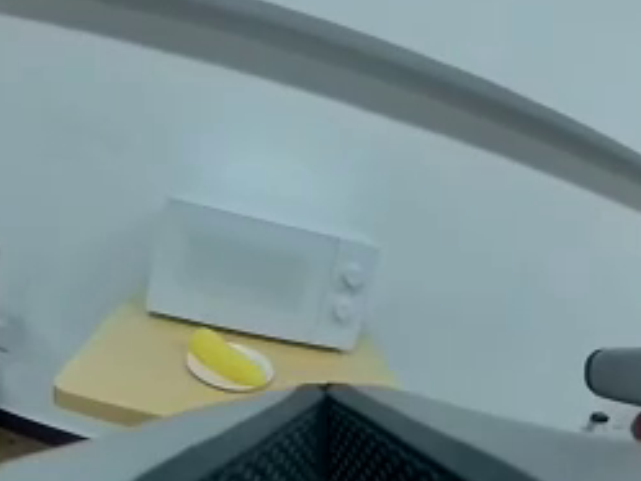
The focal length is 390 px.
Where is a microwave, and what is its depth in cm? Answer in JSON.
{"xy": [222, 268], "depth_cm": 76.4}
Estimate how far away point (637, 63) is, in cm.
104.1
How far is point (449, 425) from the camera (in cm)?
8.3
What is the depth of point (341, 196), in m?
1.109
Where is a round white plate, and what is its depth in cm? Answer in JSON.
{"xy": [217, 381], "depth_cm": 59.3}
